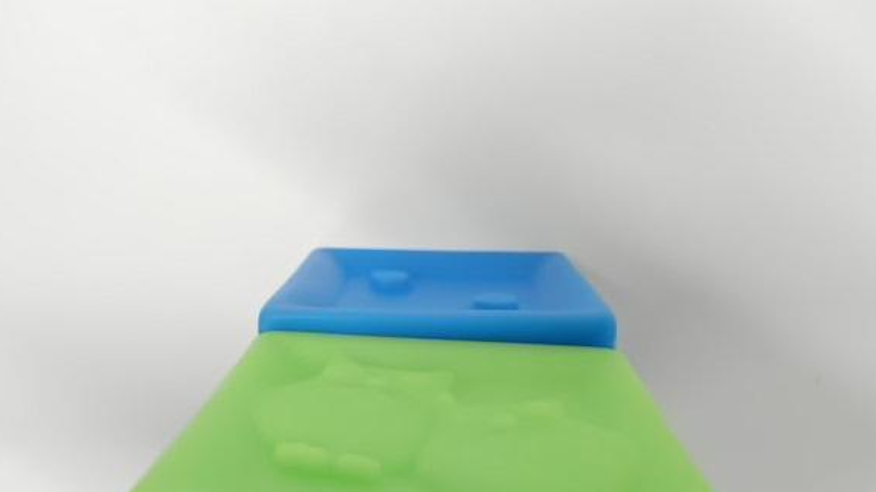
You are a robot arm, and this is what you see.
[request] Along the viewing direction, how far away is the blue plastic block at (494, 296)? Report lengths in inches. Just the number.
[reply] 4.8
